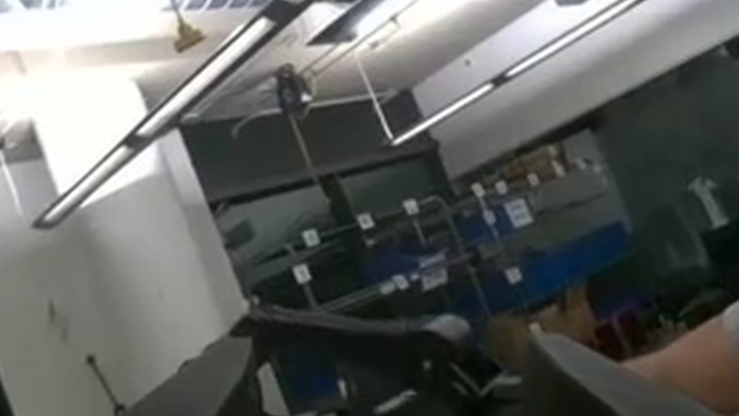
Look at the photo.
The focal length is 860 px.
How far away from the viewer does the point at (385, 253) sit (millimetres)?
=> Around 5100 mm.
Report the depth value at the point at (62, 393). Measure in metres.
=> Around 4.463 m.
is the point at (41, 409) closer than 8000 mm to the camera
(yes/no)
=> Yes.
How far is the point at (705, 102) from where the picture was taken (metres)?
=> Around 4.927 m.
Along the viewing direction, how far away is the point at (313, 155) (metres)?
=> Around 5.331 m.
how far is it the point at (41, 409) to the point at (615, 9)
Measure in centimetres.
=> Around 391.7 cm.
